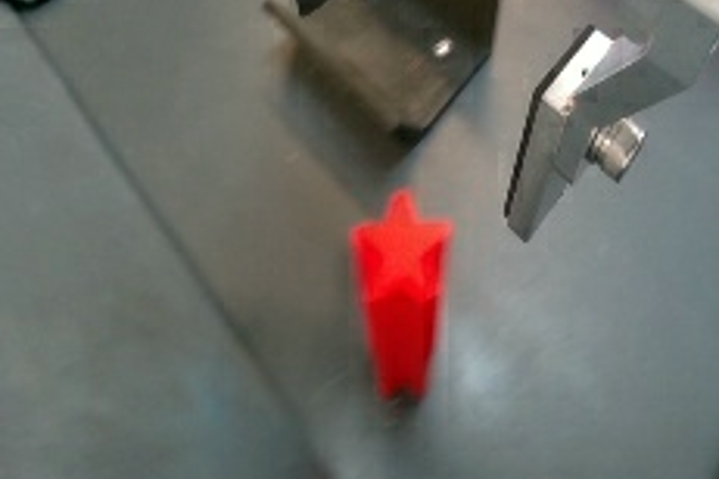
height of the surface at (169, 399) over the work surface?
About 4.5 cm.
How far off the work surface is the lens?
About 25.9 cm.
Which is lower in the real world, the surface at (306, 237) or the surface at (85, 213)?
The surface at (306, 237).
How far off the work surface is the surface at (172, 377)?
About 4.1 cm.
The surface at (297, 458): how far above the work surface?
About 2.0 cm.
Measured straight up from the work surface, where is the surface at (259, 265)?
About 0.0 cm.
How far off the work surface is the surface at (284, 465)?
About 2.4 cm.
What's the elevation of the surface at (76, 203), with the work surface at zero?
About 3.6 cm.
